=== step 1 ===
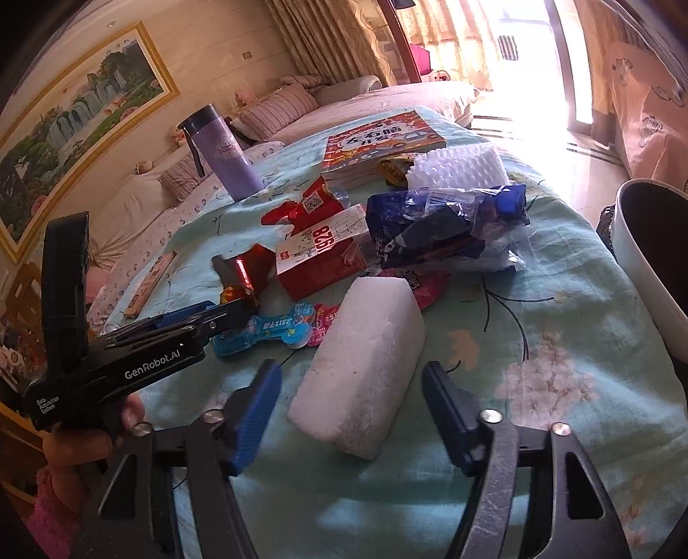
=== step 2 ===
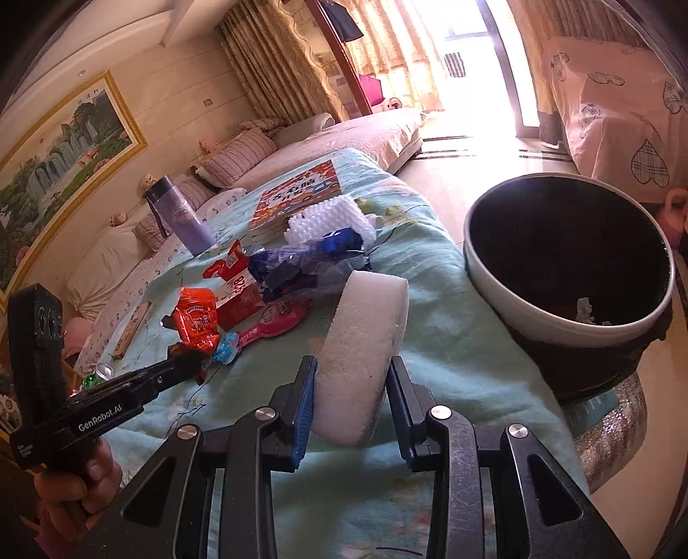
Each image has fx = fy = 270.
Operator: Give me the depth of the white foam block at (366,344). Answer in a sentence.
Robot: The distance between the lens and the white foam block at (366,344) is 4.2 in.
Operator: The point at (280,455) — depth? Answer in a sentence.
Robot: Measured from the camera, the point at (280,455) is 2.5 in away.
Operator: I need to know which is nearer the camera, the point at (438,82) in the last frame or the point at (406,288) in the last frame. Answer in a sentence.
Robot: Between the point at (438,82) in the last frame and the point at (406,288) in the last frame, the one that comes first in depth is the point at (406,288) in the last frame.
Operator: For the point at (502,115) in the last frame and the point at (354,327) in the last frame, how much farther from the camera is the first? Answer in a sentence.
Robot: Seen from the camera, the point at (502,115) in the last frame lies further off than the point at (354,327) in the last frame by about 70.6 in.
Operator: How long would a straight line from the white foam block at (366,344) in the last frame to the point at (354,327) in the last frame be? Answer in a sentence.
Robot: From the white foam block at (366,344) in the last frame to the point at (354,327) in the last frame it is 0.4 in.
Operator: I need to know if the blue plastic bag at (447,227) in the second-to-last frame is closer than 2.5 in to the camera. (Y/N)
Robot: N
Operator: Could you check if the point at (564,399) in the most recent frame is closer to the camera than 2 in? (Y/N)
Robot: N
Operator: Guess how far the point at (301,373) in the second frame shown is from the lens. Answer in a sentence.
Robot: The range from the camera to the point at (301,373) in the second frame shown is 4.0 in.
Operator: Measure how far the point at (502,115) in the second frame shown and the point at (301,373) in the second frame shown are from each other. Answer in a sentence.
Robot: The point at (502,115) in the second frame shown and the point at (301,373) in the second frame shown sit about 120.2 in from each other.
